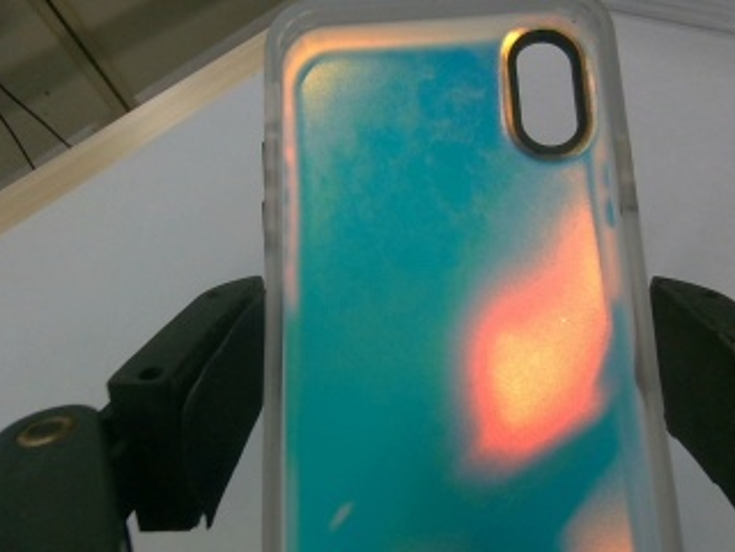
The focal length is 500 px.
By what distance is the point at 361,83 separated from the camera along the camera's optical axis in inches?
3.62

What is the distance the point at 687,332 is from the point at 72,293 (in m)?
0.270

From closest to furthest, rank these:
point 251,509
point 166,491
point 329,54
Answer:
point 166,491 < point 329,54 < point 251,509

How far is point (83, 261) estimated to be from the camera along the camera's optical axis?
273 mm

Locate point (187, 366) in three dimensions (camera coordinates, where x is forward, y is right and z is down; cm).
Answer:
(7.1, -2.5, 1.3)

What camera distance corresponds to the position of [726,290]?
0.556 feet

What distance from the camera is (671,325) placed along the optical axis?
0.245 feet

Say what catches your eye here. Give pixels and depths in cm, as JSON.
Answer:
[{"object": "case", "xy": [449, 286], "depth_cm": 8.5}]

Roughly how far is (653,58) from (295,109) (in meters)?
0.254

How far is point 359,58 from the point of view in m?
0.092

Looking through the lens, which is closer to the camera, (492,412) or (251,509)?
(492,412)

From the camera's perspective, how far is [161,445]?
2.75 inches

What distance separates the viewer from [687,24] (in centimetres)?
27.0

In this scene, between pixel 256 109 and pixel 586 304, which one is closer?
pixel 586 304

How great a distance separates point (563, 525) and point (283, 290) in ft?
0.199

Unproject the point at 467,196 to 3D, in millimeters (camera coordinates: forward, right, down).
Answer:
(87, 18, -14)

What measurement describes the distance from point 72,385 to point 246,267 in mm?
88

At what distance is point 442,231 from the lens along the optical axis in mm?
87
